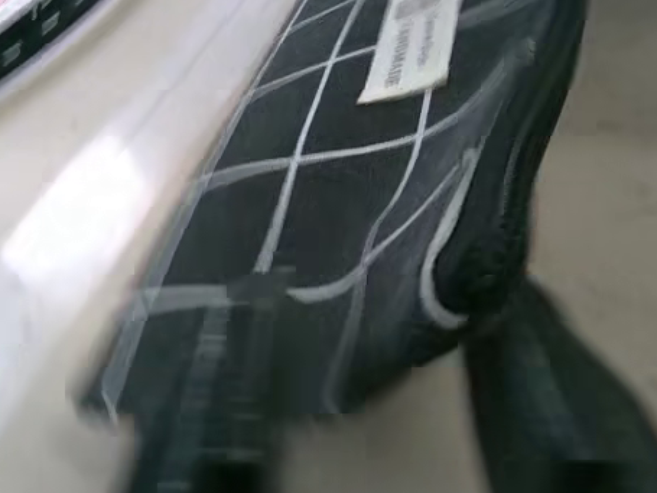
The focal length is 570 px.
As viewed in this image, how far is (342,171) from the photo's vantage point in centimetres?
12.0

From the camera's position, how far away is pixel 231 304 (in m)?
0.080

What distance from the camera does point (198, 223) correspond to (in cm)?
14.6

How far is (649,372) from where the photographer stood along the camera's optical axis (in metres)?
0.119

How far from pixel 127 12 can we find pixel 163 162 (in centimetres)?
15.1

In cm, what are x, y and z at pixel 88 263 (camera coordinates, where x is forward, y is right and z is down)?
(19.0, -8.1, 0.6)

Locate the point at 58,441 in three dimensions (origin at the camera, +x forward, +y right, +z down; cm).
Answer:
(14.8, -7.2, 5.2)

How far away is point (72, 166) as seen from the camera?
0.231m

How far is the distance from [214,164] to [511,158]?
4.14 inches

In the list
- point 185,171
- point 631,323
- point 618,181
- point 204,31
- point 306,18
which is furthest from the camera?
point 204,31

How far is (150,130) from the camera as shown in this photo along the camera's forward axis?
0.234m

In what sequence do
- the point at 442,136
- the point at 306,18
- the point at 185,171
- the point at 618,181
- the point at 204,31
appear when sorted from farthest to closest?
the point at 204,31 → the point at 185,171 → the point at 306,18 → the point at 618,181 → the point at 442,136

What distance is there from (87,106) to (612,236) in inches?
8.94

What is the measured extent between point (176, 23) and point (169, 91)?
6.4 cm

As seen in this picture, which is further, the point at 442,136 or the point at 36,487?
the point at 36,487

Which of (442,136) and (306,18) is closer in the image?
(442,136)

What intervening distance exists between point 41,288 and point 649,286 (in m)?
0.180

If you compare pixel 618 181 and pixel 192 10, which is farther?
pixel 192 10

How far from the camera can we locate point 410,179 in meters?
0.103

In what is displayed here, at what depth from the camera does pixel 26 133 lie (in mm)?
260

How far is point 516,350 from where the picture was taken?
0.219 feet

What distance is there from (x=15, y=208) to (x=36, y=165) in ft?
0.084

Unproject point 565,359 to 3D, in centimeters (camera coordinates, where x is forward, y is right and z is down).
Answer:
(6.6, 2.8, 1.3)
